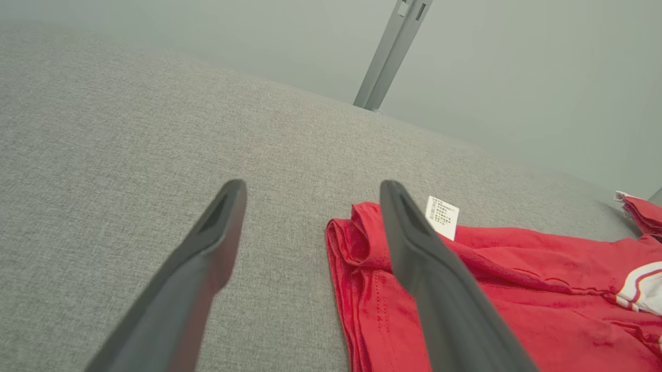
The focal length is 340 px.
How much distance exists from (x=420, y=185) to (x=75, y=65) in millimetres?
350

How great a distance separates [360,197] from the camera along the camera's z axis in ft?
0.94

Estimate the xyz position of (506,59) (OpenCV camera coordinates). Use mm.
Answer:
(373, -269, 723)

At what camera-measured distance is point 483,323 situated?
6.8 centimetres

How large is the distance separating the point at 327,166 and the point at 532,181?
30.4 cm

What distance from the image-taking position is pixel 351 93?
0.74m

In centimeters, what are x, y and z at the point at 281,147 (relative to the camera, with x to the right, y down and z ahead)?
(-4.5, -3.5, 30.0)

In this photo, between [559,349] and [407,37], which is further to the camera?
[407,37]

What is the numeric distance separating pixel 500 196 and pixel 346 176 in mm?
195

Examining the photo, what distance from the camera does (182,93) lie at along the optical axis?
0.31m

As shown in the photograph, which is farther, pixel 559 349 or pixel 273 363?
pixel 559 349

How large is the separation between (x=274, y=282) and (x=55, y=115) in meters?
0.21

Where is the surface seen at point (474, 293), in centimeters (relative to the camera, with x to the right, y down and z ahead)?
(3.0, 2.3, 7.4)

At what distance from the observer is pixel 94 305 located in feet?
0.51

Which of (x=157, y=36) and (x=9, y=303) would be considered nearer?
(x=9, y=303)

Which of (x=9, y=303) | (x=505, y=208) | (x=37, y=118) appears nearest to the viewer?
(x=9, y=303)

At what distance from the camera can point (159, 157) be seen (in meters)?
0.23

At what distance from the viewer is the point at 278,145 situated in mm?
300

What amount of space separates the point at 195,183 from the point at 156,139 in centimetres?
5.6

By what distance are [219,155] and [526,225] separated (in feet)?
1.01

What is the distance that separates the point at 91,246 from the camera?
0.17m

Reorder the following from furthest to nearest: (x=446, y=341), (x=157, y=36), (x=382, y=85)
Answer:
(x=382, y=85)
(x=157, y=36)
(x=446, y=341)

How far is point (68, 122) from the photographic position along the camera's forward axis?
0.23 m
